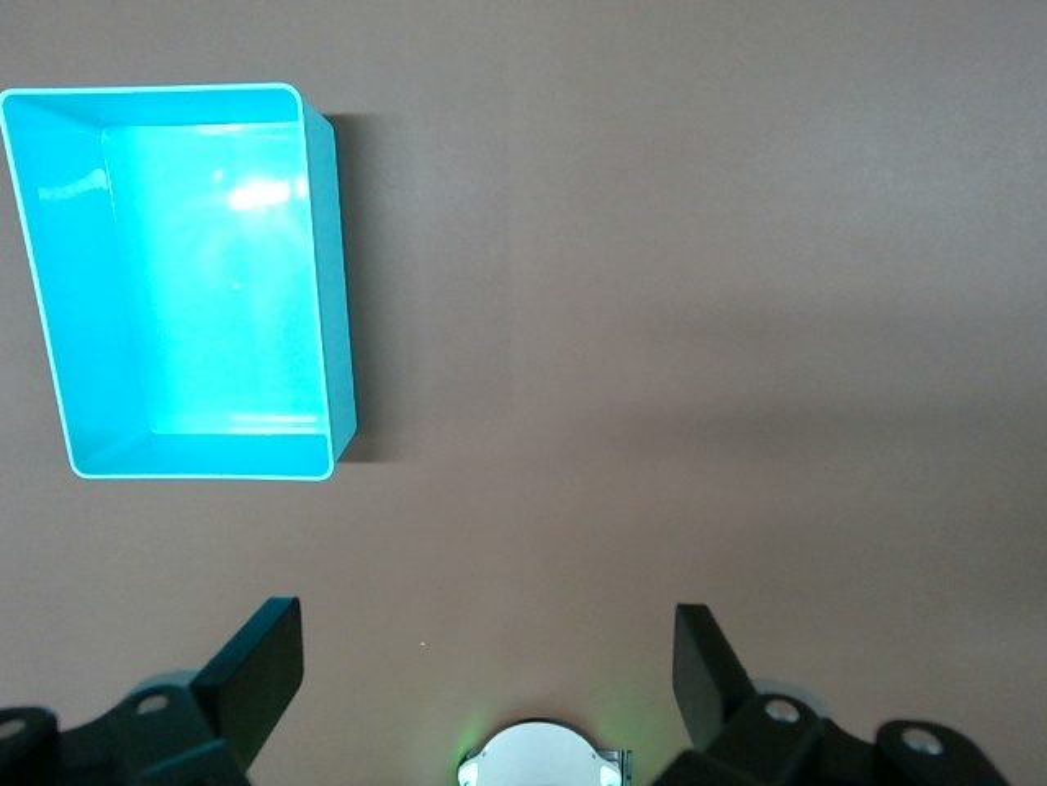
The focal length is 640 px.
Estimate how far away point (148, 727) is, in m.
0.10
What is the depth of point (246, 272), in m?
0.61
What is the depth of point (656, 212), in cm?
58.3
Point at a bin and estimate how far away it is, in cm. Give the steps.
Location: (67, 408)
Endpoints: (163, 88), (196, 478)
Apparent size = √((196 - 163)² + (478 - 88)²) = 391 px
True size ≈ 32.4 cm
Depth = focal length × true size / apparent size = 640 × 32.4 / 391 = 53.0 cm
